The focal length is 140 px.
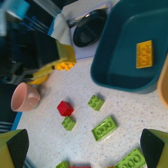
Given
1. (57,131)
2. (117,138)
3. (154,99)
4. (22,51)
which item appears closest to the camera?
(22,51)

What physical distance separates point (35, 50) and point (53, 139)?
1.105 ft

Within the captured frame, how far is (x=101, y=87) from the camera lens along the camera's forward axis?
39.0cm

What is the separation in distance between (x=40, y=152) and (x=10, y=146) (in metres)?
0.46

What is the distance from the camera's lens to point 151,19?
0.35 m

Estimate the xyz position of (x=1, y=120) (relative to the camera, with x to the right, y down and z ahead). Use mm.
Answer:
(-394, 174, 645)

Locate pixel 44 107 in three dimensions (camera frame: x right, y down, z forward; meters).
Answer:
(-0.156, 0.091, 0.536)

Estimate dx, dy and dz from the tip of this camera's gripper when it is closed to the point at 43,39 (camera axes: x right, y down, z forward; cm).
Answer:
(-6.3, -10.3, 11.6)

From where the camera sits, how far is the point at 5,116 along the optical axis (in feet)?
2.15

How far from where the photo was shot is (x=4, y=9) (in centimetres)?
20.4

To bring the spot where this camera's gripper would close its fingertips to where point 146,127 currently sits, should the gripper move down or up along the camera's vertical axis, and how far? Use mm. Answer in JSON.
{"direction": "down", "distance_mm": 54}

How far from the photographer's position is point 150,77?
306mm

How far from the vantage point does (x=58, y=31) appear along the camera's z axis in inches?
22.97

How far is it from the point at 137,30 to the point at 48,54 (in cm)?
27.4

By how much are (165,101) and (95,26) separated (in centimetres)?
34.6

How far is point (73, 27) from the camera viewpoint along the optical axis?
0.58 m

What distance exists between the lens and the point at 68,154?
386 mm

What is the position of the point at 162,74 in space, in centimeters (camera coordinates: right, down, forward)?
(13.3, -1.6, 23.3)

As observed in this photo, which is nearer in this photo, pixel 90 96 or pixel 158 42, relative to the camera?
pixel 158 42

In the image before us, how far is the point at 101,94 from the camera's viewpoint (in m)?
0.38

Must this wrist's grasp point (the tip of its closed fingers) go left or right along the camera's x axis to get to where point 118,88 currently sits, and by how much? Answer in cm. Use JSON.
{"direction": "right", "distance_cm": 7.0}

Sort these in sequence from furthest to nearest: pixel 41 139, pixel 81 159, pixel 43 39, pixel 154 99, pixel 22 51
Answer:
pixel 41 139, pixel 81 159, pixel 154 99, pixel 43 39, pixel 22 51

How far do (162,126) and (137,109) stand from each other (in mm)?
60

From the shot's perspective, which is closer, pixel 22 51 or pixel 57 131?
pixel 22 51

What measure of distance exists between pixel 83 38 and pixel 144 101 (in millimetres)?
309

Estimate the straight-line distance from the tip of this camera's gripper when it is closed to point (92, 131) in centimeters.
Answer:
26.8

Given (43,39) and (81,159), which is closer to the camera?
(43,39)
